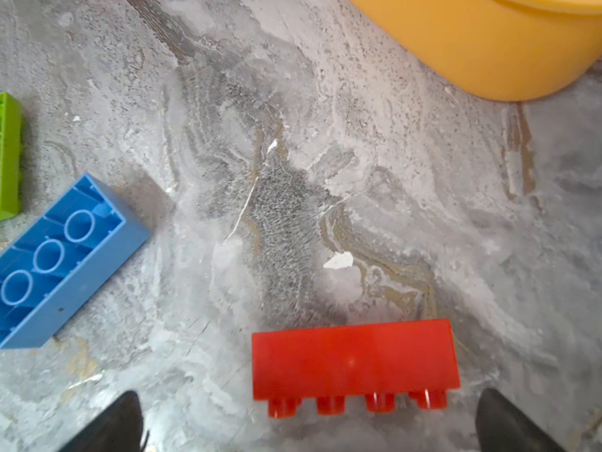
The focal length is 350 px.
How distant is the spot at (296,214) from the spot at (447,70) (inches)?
3.8 in
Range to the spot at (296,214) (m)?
0.161 m
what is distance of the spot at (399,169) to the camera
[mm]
159 mm
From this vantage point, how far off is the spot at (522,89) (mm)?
148 mm
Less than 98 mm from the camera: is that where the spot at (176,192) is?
No
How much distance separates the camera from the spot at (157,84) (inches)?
7.7 in
